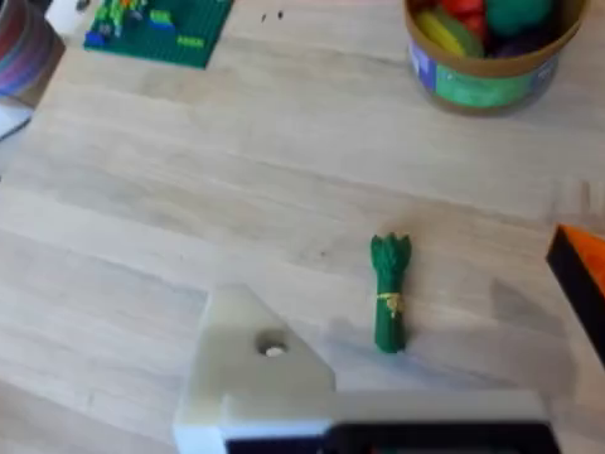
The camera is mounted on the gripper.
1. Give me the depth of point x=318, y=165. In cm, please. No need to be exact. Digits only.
44
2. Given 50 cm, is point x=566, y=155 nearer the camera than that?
Yes
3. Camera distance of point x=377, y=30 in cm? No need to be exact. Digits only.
47
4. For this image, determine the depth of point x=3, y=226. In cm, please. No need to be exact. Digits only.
50
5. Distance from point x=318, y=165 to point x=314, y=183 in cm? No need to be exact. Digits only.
2
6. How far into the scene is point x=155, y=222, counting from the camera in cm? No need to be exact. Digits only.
46
